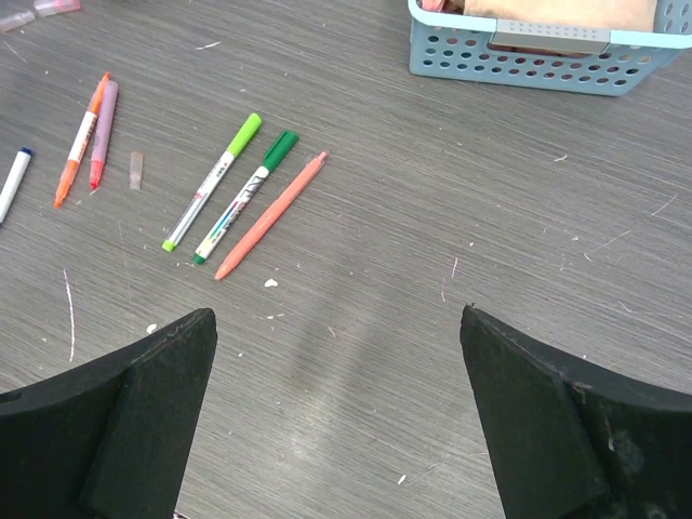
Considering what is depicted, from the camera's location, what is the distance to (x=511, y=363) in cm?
10.4

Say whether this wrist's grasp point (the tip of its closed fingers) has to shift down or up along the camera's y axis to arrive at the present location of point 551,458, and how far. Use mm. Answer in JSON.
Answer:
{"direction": "down", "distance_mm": 21}

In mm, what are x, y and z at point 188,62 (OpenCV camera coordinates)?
(-144, -193, 401)

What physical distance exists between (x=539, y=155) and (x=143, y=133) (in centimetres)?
35.6

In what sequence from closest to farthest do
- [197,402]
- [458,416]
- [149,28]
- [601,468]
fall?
1. [601,468]
2. [197,402]
3. [458,416]
4. [149,28]

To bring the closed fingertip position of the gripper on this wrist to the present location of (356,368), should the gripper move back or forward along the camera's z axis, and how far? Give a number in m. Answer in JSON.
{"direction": "forward", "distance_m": 0.189}

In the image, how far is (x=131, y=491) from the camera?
0.091 metres

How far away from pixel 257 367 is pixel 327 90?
0.830 ft

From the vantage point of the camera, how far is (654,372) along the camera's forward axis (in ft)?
1.075

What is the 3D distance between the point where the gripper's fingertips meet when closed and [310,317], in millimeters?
202

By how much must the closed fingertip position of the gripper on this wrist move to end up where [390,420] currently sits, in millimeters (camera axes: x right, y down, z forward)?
(42, 103, 180)

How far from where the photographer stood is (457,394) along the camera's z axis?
0.331 meters

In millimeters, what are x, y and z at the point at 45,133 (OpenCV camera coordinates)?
(-276, -123, 393)

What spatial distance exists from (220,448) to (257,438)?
3.1 centimetres

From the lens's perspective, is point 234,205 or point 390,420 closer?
point 390,420

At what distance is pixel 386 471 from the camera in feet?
1.058

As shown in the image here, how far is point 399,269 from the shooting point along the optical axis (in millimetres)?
353

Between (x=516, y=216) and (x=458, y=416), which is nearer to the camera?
(x=458, y=416)

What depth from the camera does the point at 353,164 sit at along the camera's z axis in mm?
373

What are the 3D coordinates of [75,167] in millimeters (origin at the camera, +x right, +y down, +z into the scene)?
(-239, -88, 380)

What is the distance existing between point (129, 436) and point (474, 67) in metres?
0.374

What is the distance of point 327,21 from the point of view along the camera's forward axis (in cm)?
40.4

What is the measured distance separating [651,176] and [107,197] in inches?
18.70

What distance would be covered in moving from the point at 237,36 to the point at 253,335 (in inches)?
11.21

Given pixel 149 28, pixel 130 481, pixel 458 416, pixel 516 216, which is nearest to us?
pixel 130 481

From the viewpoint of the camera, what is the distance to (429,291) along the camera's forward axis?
0.348 metres

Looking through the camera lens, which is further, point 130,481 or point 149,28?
point 149,28
